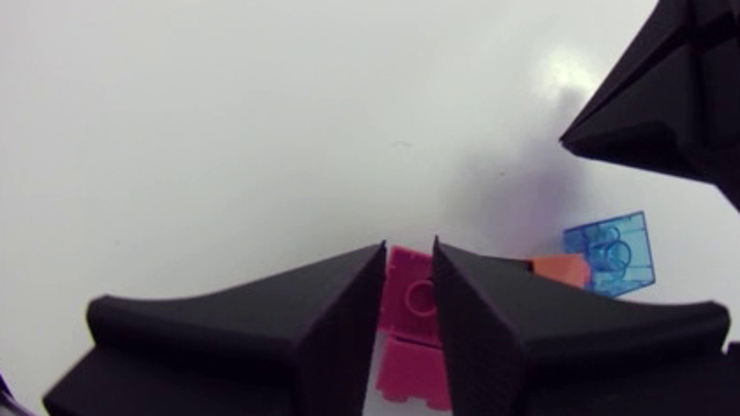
| the point at <414, 415> distance to camera | 153 mm. |
| the point at <182, 44> to the magenta brick at <409, 321> straight line | 177 mm. |
| farthest of the point at <383, 402> and the point at <682, 16> | The point at <383, 402>. |
| Distance (the point at <383, 402>, the point at <682, 16>) | 173 mm. |
| the magenta brick at <409, 321> z distance from camera | 161 mm. |
| the point at <182, 44> z distance from camera | 185 mm. |
| estimated depth of the point at <580, 29> | 171 mm. |
| range to the point at <265, 228> | 168 mm. |
